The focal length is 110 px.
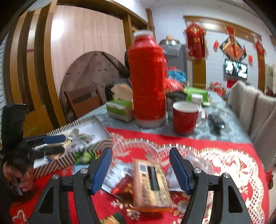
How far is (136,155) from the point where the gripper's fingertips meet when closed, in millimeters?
146

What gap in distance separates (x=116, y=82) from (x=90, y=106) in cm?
35.6

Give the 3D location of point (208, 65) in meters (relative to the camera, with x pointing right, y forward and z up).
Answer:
(1.780, 1.983, 1.426)

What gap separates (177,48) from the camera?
5.036 feet

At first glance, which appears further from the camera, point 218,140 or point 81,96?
point 81,96

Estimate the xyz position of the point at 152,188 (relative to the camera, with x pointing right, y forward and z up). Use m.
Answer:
(0.021, 0.137, -0.099)

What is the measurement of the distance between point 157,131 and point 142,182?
0.769 feet

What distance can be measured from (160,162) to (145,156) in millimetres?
43

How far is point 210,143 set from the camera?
0.262 meters

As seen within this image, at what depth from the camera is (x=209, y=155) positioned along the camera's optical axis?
22.4 centimetres

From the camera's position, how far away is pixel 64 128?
15.19 inches

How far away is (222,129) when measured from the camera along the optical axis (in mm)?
313

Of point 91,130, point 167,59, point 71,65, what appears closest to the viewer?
point 91,130

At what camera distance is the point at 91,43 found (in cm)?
99.7

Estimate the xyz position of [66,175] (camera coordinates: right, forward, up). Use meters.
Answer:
(-0.192, 0.206, -0.140)

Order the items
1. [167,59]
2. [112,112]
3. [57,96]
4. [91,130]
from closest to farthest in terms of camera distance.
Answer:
1. [91,130]
2. [112,112]
3. [57,96]
4. [167,59]

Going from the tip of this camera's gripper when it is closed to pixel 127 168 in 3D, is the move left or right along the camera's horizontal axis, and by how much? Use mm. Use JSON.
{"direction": "left", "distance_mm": 24}

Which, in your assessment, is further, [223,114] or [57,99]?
[57,99]

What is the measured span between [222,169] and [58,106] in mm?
1098

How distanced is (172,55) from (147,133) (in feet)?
6.337

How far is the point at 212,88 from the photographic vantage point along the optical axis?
7.079 feet

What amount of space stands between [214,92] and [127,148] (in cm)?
99.0

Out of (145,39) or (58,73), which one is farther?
(58,73)

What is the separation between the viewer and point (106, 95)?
1045 mm

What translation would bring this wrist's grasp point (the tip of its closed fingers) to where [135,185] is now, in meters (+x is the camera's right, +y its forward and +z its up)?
(-0.006, 0.011, -0.060)

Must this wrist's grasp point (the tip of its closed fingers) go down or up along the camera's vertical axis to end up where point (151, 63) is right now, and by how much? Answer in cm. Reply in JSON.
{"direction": "up", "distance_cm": 21.7}

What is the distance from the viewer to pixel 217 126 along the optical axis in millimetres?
299
